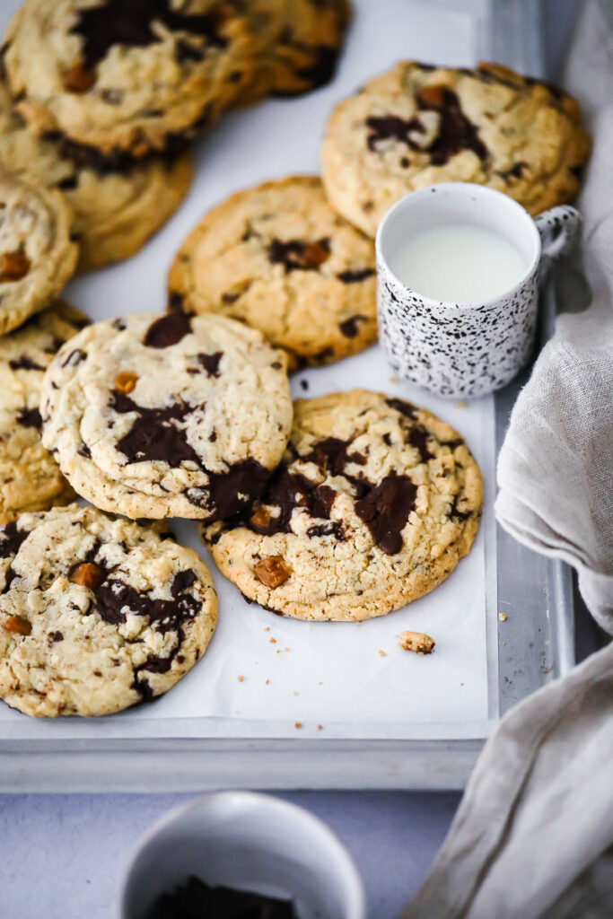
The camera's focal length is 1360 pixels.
The depth at the mug handle is 51.0 cm.
The camera sees the cookie leaning on tray at [355, 511] at a depth of 46.9 cm.
Between the cookie leaning on tray at [355, 511] and the spot at [231, 551], the distance is 4.6 cm.
The dark chocolate chunk at [145, 605] has a depth from the camera of 45.9 cm.
The depth at the speckled ceramic mug is 47.0 cm.
The white milk lies at roughly 49.2 cm from the camera.
From the viewpoint of this photo, the spot at [231, 551] is 47.3 cm away.
Relative to the camera, the spot at [514, 303] sits at a depth of 46.8 cm.
